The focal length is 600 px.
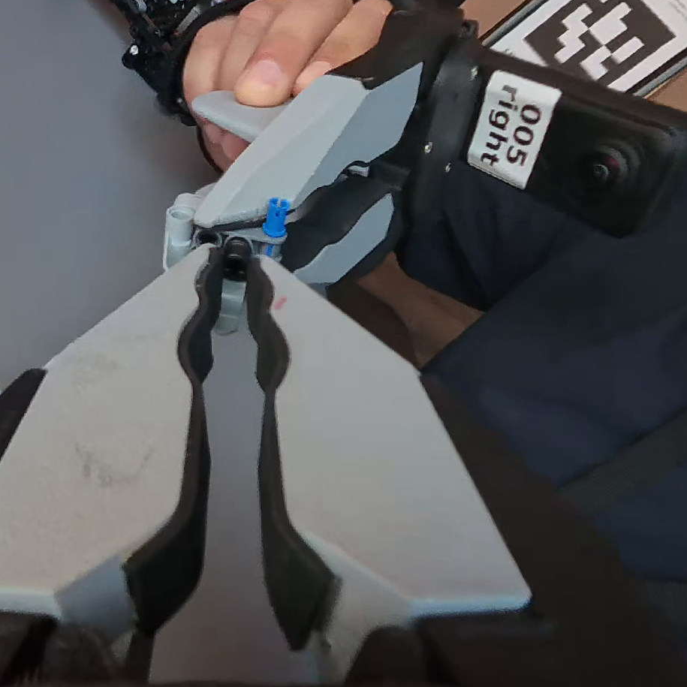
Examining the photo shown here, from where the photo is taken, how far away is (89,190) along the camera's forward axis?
9.91 inches

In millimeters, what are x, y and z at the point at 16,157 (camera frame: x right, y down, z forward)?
(-136, -78, 227)

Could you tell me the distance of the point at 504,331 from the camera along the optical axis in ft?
1.237

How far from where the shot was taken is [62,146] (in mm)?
255

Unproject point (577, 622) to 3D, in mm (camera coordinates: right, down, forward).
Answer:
(23, 28, 69)

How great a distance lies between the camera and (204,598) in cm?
17.8

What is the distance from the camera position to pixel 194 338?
10.2 cm

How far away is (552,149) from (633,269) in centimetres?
13.6

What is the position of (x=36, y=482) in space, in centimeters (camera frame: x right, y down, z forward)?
(-3.9, 1.8, 7.2)

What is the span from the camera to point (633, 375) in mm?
326

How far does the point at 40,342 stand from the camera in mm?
184

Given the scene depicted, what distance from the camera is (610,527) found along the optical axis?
0.960 ft

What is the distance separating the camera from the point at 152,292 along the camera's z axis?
0.358 feet
